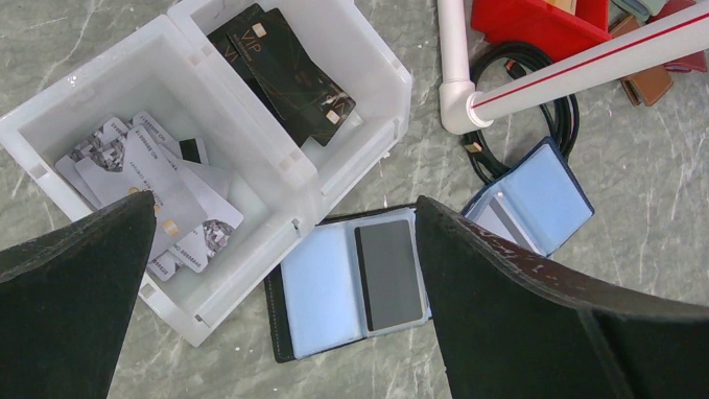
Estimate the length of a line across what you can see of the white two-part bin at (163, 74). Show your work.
True span ~ 17.8 cm
Edge pixels: (141, 28), (315, 224)
Span in pixels = sqrt((315 - 141)**2 + (224 - 28)**2) = 262 px
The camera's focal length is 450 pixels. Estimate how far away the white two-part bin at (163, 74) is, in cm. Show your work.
Distance = focal length * true span / span in pixels = 450 * 17.8 / 262 = 30.6 cm
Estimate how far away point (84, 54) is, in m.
0.337
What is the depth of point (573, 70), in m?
0.306
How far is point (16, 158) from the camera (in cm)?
24.1
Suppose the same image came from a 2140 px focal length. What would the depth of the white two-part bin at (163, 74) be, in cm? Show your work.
Distance = focal length * true span / span in pixels = 2140 * 17.8 / 262 = 145.4 cm
